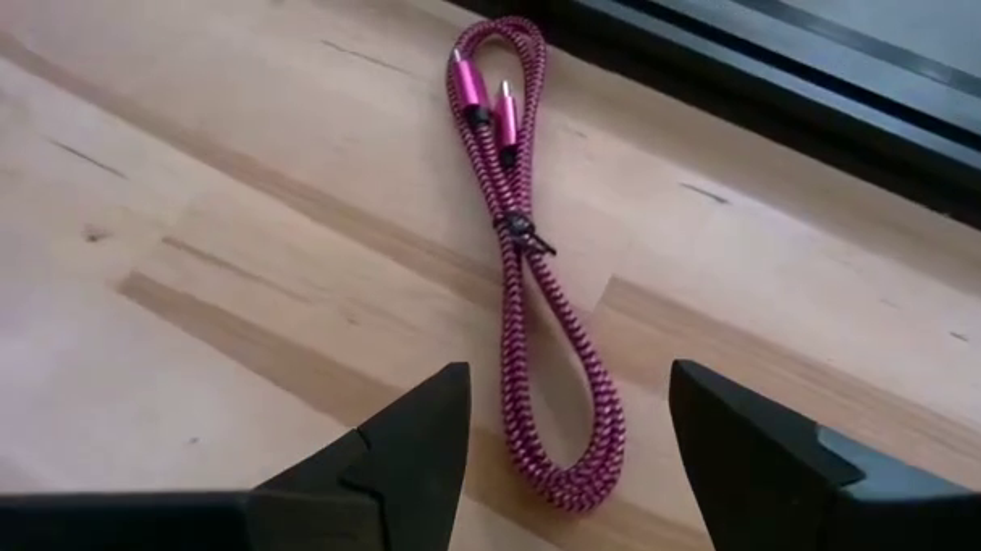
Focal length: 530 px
Q1. The black frame rail at pixel <776, 73> - right of the hand or not? Reply YES or NO.
A1. YES

Q2. Figure out if the end effector must move up or down in its own image frame to point at the black frame rail at pixel <776, 73>. Tell me briefly.
A2. Direction: up.

Q3. Give me the depth of the black frame rail at pixel <776, 73>. (in millimetres) Answer in a sentence.
A3. Its depth is about 169 millimeters.

